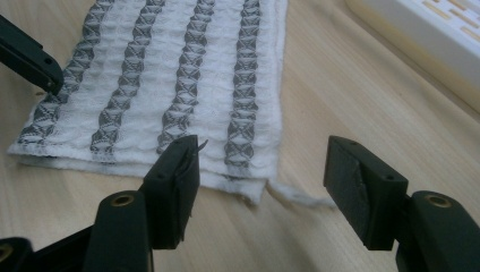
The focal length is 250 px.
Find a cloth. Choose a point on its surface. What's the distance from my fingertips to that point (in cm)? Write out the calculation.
Where the fingertips would meet: at (259, 150), depth ≈ 11.2 cm
Cloth: at (172, 71), depth ≈ 15.2 cm
Ahead = object depth - fingertip depth = 15.2 - 11.2 = 4.0 cm
Right of the fingertips ≈ -5.0 cm
Down from the fingertips ≈ -4.6 cm
Total distance = √(ahead² + right² + down²) = √(4.0² + (-5.0)² + (-4.6)²) = 7.9 cm
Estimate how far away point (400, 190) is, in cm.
6.5
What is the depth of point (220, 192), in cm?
12.5
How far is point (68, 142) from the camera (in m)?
0.13
